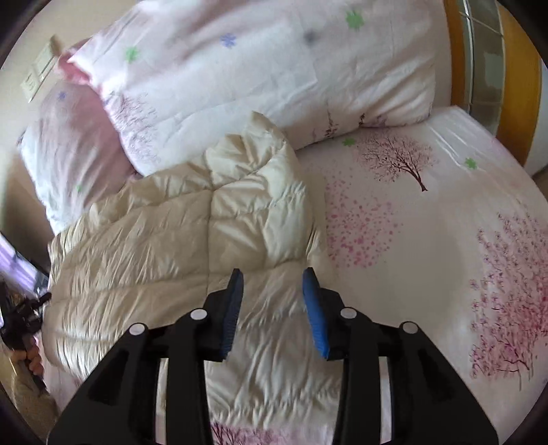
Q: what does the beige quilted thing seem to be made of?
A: padded, quilted fabric
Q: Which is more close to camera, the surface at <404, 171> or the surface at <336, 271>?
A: surface at <336, 271>
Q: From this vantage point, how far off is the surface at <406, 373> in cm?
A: 4.6
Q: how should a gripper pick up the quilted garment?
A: pinch a fold of the fabric gently and lift slowly so it doesn't snag or drag the bedding along.
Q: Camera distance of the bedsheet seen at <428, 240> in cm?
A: 14.8
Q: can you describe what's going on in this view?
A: a beige quilted garment is spread out on a bed with white bedding printed with pink trees and small green shapes. pillows in a similar print sit behind it, one with a scalloped edge. dark gripper fingers reach in from the bottom of the view, and more dark mechanical parts show at the left edge.
